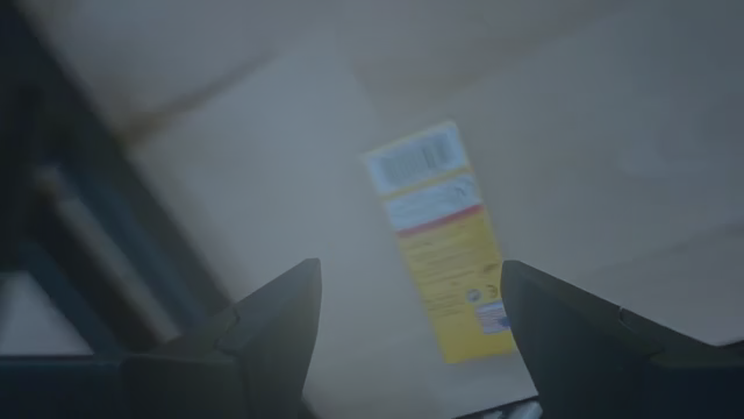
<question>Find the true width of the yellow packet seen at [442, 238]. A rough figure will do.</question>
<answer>3cm</answer>
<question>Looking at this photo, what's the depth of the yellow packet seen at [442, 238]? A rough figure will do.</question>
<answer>14cm</answer>
